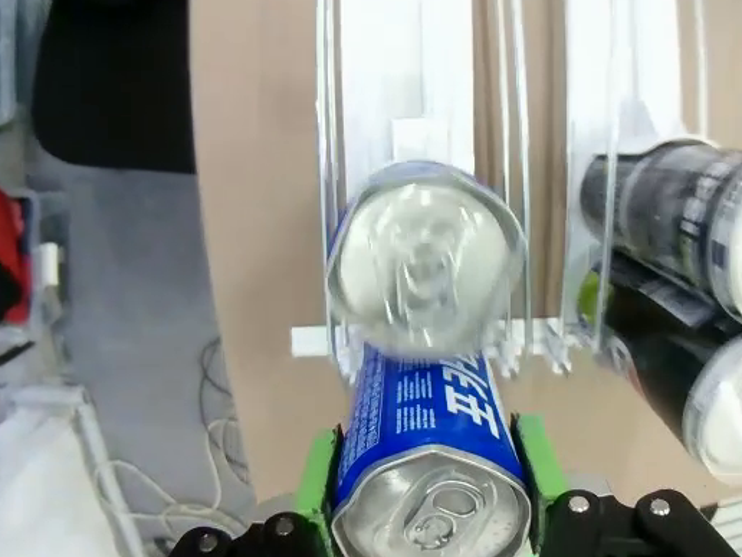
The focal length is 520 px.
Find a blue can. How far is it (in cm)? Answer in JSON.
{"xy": [430, 501], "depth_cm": 11.6}
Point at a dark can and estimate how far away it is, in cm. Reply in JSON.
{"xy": [734, 389], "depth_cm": 14.6}
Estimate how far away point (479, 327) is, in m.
0.13
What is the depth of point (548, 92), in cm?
24.8
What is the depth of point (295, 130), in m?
0.25
